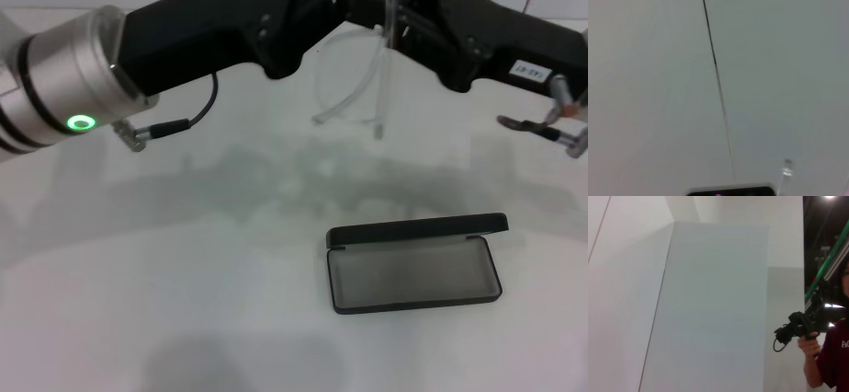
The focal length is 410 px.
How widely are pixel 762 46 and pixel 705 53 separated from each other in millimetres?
113

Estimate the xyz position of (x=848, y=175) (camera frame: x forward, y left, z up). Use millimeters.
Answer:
(736, -232, -139)

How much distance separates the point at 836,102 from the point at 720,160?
242mm

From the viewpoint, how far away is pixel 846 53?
0.790m

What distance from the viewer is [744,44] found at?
2.670 feet

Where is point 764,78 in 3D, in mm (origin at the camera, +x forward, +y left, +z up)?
(794, -89, 38)

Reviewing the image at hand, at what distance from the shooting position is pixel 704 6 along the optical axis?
2.769 ft

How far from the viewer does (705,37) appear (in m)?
0.825

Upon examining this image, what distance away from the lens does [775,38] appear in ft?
2.658

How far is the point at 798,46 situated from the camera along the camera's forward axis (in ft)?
2.632

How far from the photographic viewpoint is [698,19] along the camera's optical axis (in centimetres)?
83.6

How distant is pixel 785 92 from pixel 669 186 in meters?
0.272

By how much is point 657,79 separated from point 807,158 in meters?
0.321

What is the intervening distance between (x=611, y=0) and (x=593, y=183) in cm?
36.2

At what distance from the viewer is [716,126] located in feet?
2.560

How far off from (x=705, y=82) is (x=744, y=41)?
11.3cm

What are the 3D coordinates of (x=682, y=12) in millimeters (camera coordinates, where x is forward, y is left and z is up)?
(843, 73, 172)

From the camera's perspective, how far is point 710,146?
773 mm
